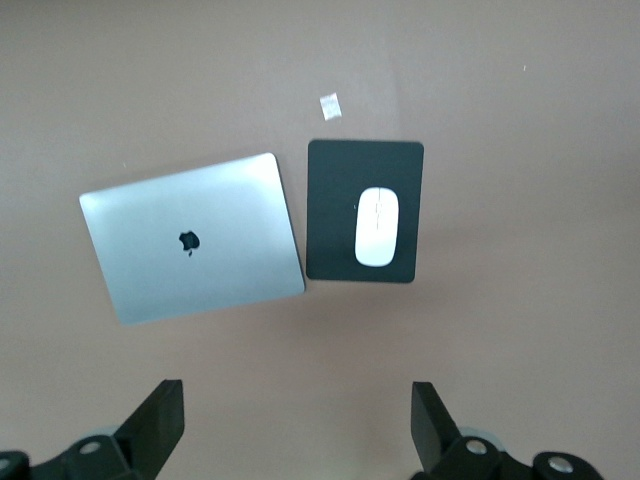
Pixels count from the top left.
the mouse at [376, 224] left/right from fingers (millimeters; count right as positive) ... 87
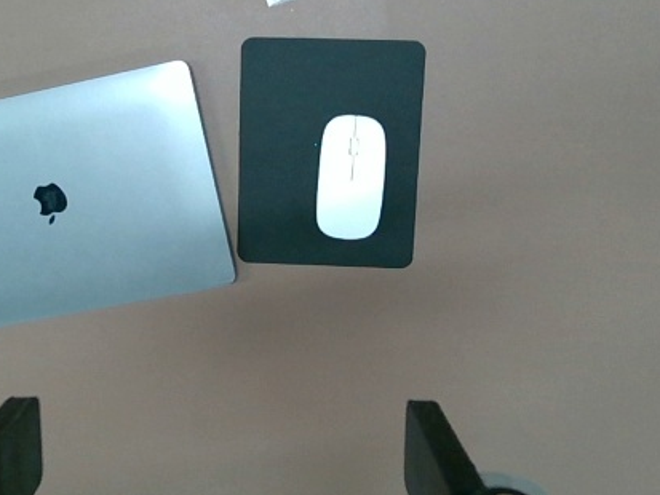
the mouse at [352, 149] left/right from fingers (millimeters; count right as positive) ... 89
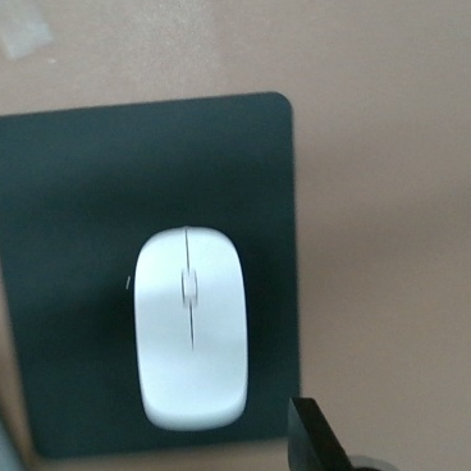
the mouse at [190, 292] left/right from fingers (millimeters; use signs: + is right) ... 18
